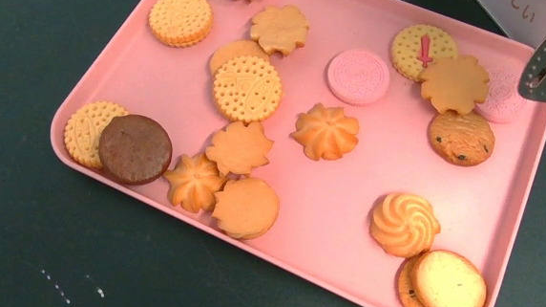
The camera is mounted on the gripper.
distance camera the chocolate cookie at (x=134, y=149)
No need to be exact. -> 10 inches
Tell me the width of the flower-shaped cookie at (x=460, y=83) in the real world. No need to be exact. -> 2 inches
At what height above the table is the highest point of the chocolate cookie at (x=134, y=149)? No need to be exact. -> 1 inch
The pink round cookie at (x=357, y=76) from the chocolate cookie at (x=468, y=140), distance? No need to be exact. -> 3 inches
